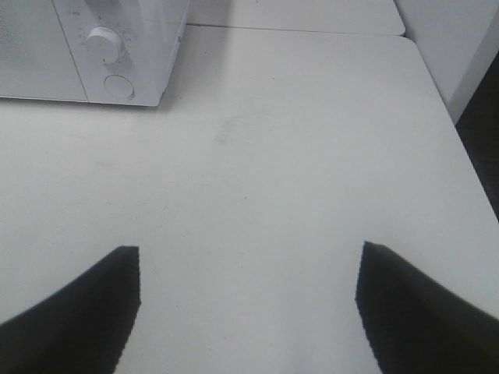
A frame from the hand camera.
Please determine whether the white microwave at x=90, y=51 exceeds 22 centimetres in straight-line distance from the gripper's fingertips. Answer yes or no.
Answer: yes
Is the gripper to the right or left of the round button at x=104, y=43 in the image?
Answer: right
